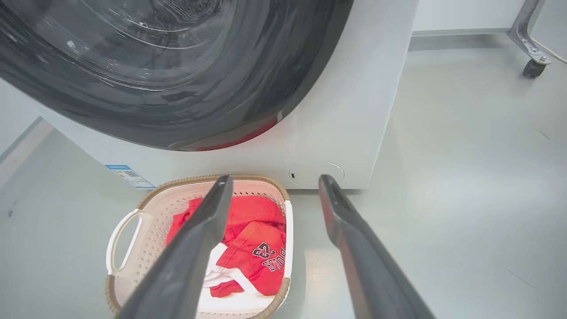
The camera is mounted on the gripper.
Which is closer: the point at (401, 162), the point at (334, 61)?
point at (334, 61)
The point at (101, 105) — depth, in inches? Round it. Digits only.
12
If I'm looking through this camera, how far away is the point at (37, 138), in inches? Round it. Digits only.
35
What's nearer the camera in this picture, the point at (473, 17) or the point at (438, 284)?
point at (438, 284)
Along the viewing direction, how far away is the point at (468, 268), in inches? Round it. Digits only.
15
